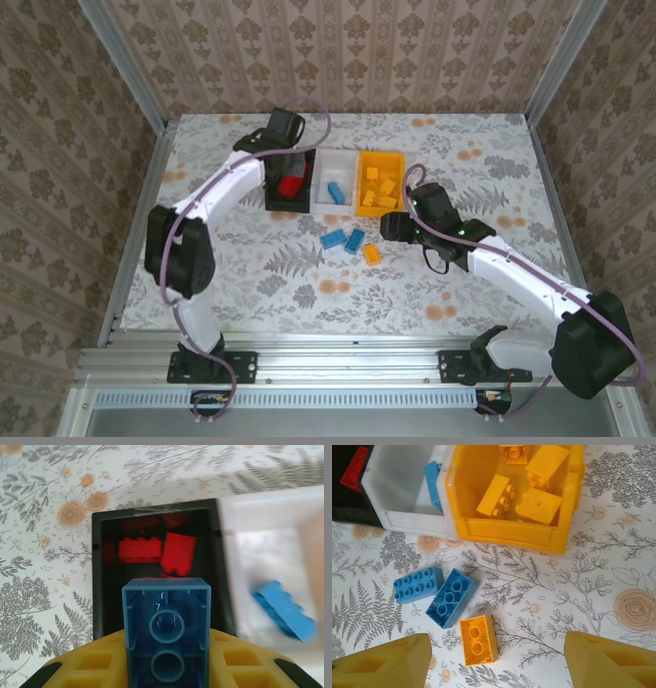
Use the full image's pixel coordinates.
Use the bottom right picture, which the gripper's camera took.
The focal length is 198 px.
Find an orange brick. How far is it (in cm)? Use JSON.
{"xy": [477, 640], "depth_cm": 20.8}
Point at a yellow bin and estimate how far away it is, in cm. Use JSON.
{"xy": [508, 531], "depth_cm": 20.1}
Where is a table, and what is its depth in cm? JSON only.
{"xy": [595, 571], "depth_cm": 20.4}
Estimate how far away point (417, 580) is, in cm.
24.7
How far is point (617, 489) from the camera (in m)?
0.214
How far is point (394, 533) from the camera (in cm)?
30.7
